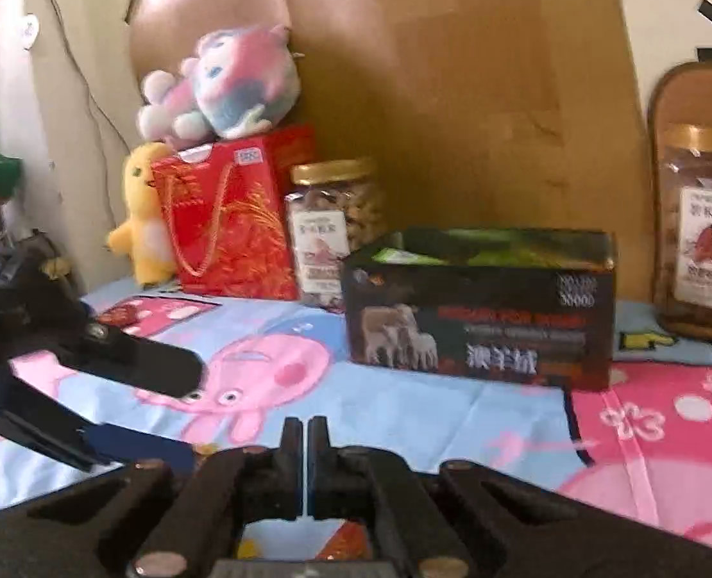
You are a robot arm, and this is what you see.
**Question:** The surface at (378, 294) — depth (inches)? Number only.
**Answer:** 13.3

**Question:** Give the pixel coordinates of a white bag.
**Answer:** Not found.

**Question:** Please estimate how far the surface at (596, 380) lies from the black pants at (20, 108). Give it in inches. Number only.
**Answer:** Not in view.

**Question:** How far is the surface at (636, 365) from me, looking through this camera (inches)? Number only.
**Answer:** 11.7

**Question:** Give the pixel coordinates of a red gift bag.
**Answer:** (232, 224)

